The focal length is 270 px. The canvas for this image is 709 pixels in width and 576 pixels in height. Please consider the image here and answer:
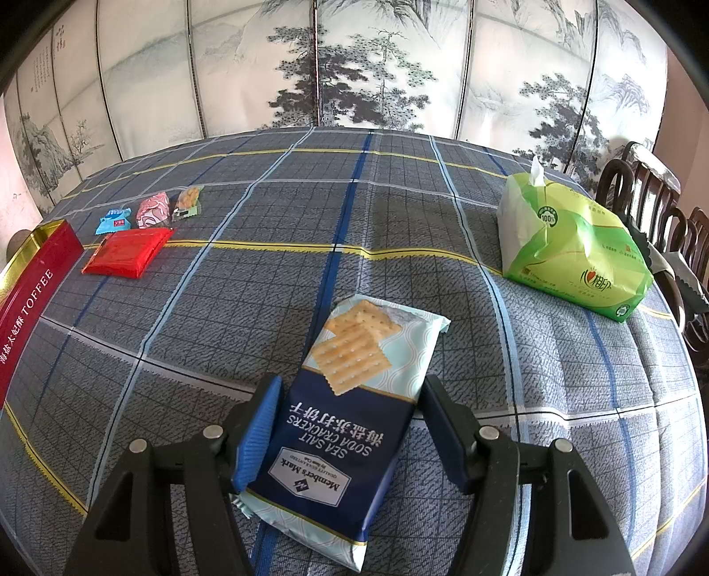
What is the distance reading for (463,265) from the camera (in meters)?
0.169

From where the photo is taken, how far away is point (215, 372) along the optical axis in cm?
12.7

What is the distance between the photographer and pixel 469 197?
249mm

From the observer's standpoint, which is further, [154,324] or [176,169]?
[176,169]

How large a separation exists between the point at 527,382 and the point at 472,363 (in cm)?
3.1

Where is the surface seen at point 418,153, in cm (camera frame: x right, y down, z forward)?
(9.6, -21.4, 33.1)

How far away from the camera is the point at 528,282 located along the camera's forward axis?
0.527 ft

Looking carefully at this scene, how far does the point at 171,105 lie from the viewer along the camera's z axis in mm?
691

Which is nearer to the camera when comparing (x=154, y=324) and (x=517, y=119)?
(x=154, y=324)

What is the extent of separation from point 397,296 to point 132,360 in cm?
16.9

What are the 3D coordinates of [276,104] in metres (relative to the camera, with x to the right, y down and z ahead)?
(-0.253, -0.698, 0.730)

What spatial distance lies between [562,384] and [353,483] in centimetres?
12.7

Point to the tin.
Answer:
(31, 301)

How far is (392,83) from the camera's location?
0.657 meters

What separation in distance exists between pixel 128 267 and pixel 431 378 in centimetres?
23.0

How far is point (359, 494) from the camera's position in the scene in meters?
0.081

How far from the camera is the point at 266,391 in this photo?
9.8 cm
